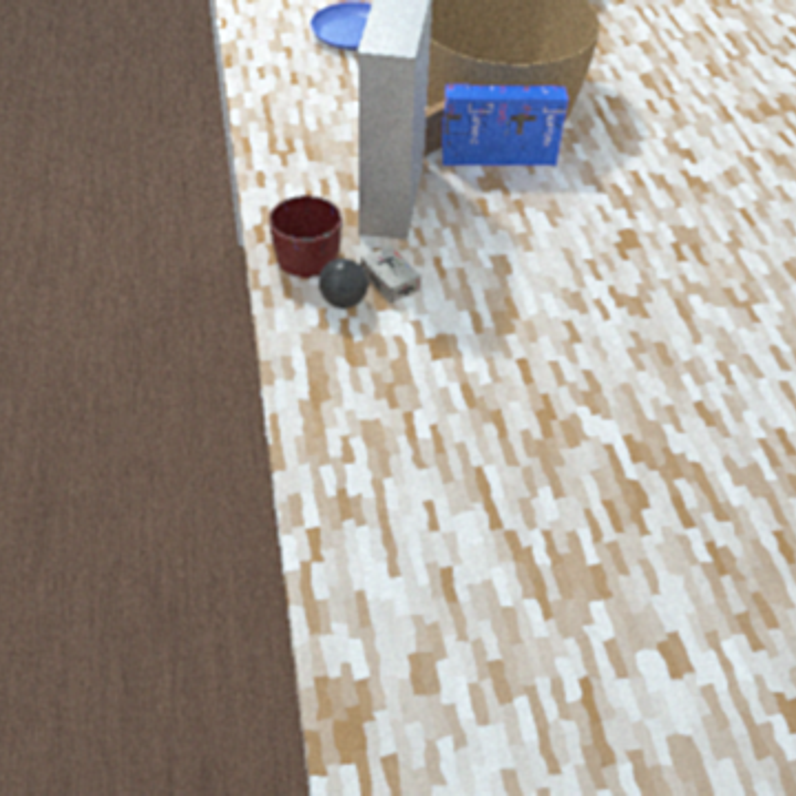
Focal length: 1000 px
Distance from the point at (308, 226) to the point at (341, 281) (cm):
14.6 cm
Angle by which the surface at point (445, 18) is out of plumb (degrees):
8°
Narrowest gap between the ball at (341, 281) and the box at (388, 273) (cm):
1.6 cm
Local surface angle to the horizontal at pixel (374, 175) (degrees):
90°
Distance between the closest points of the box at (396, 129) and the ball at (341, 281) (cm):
9.4 cm
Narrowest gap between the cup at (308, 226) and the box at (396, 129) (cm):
3.2 cm
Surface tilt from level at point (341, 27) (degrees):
2°
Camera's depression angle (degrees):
48°
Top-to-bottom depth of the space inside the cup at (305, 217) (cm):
5.7 cm
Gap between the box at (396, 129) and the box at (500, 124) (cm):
2.5 cm
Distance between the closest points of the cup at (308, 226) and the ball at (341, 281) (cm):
2.1 cm
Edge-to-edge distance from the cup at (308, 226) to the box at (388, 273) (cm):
2.8 cm
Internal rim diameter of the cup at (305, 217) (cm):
8.0 cm
